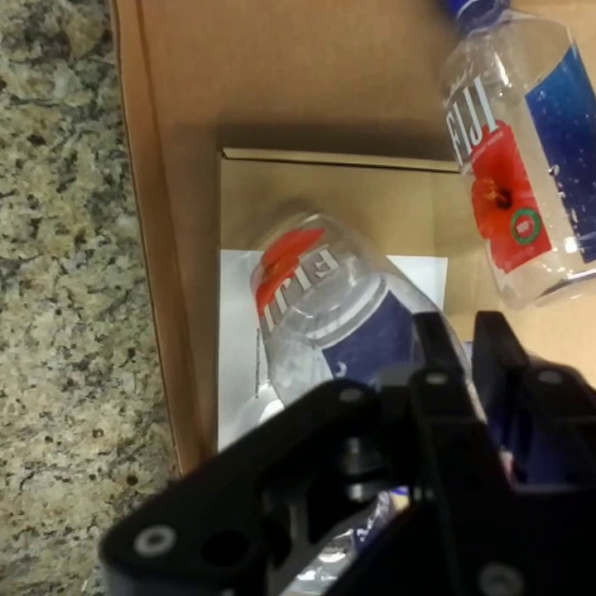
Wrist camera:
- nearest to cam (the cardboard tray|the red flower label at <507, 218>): red flower label
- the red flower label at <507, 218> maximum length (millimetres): 62
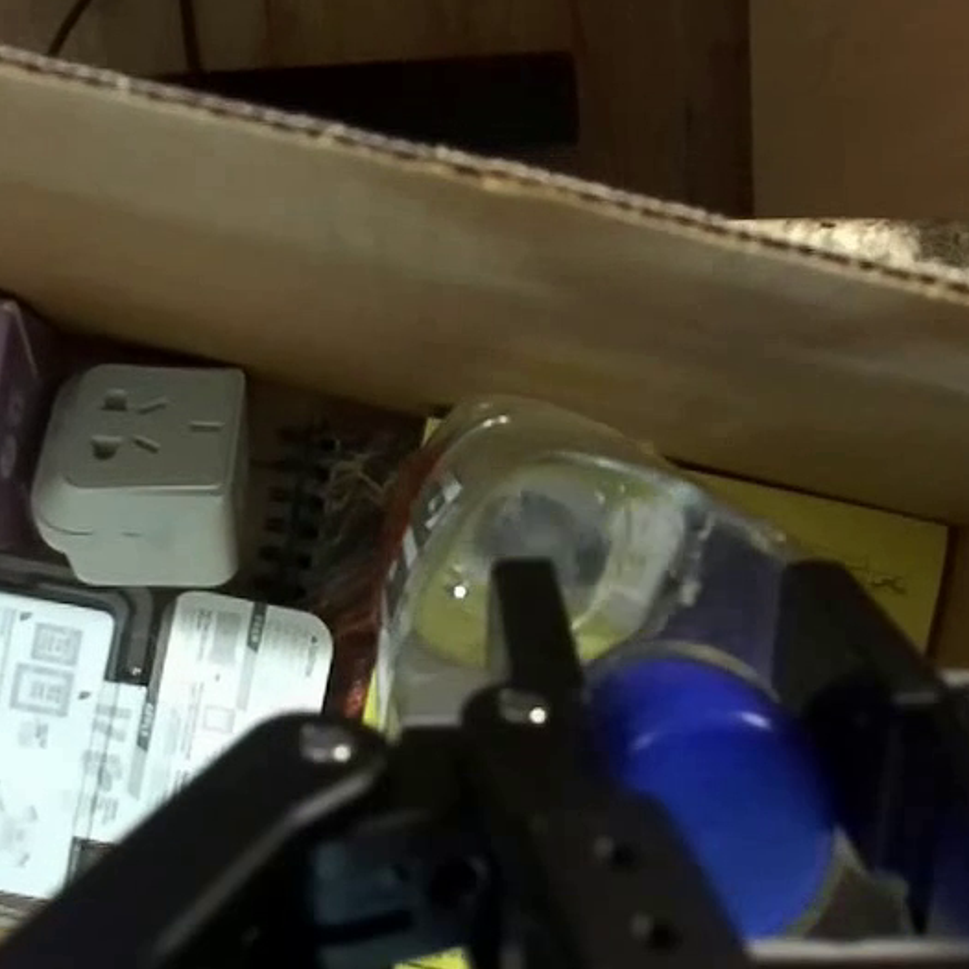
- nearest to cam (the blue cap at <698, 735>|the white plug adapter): blue cap
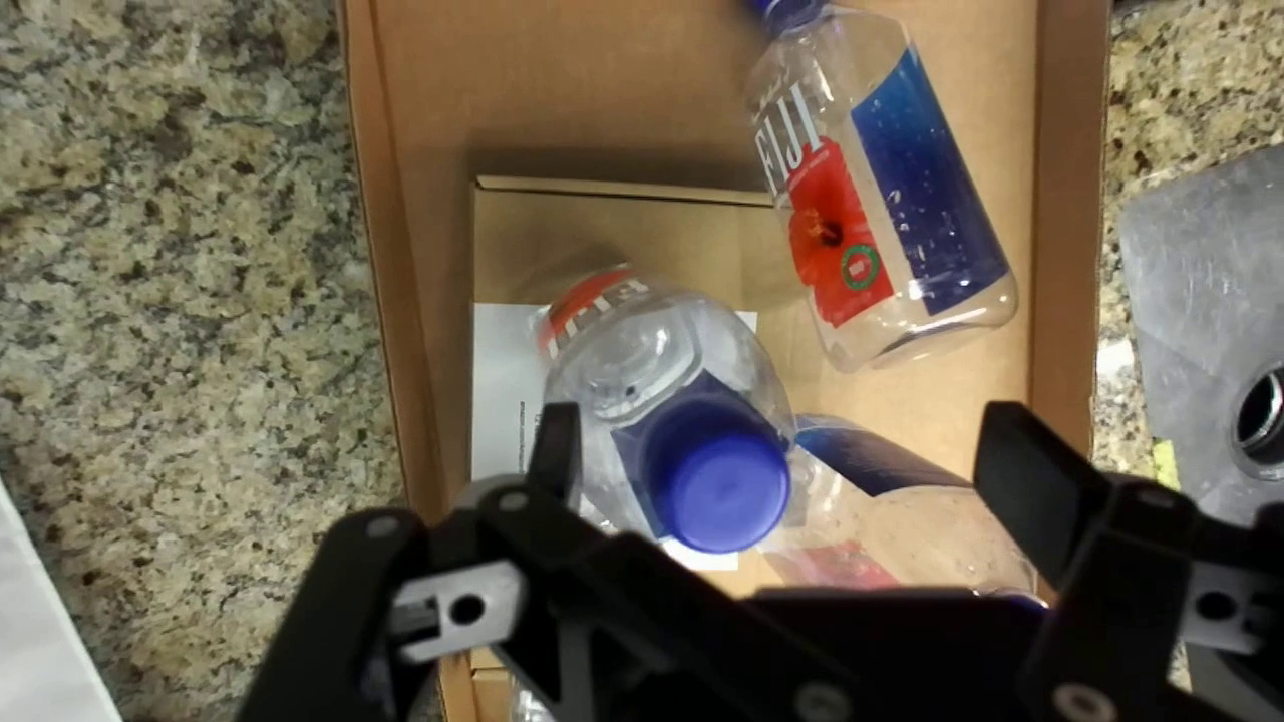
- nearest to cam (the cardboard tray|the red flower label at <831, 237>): red flower label
